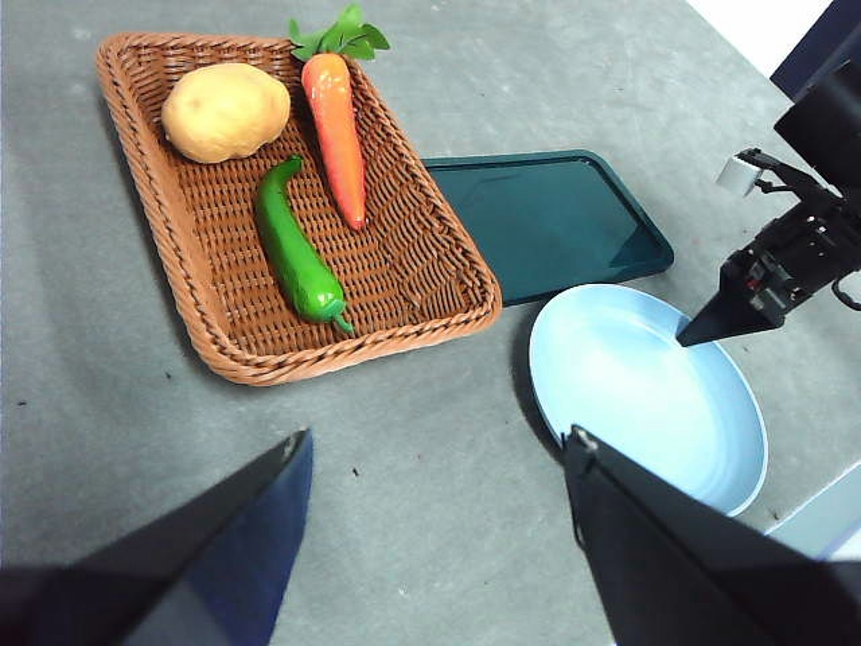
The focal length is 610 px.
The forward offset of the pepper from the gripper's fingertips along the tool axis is 26.7cm.
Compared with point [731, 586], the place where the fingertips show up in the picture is higher.
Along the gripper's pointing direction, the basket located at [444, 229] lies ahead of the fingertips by 31.2cm.
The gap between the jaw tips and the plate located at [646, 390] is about 38.6cm.
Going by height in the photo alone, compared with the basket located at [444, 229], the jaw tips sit lower.
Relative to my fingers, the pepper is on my left.
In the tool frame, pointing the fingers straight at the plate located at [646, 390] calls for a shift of 16.2cm to the right and 14.7cm down.
